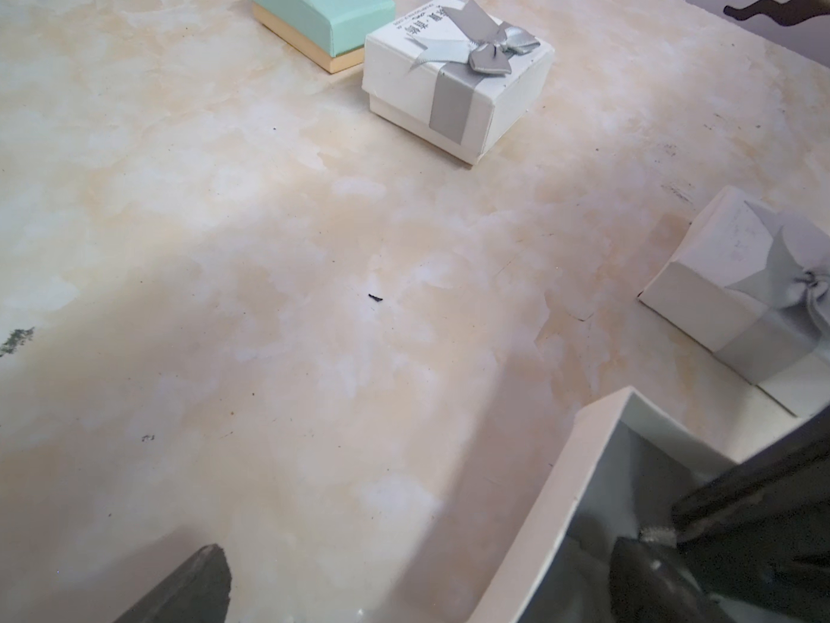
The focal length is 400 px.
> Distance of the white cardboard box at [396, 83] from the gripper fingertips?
Around 20.4cm.
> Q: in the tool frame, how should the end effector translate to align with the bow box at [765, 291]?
Right by 13.7cm, up by 3.3cm.
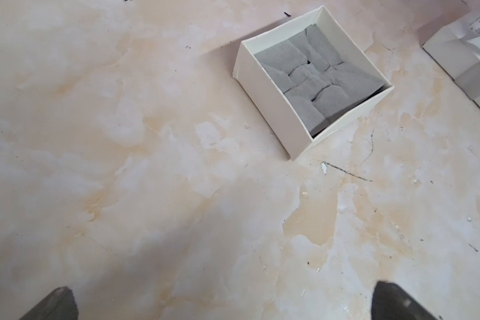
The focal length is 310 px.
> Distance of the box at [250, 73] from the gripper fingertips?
Around 13.7cm.
